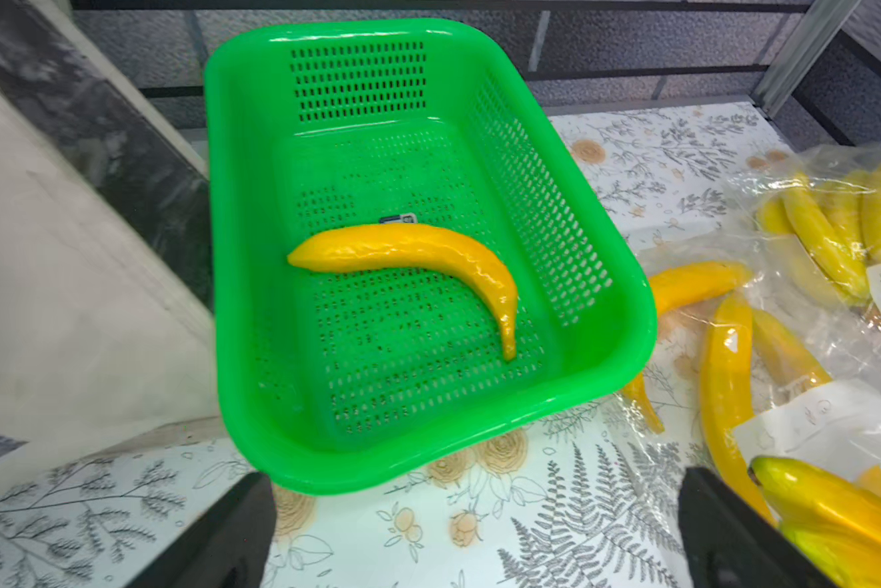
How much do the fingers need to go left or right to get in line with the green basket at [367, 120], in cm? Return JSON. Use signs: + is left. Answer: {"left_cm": 10.7}
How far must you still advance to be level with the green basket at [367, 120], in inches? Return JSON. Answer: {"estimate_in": 16.1}
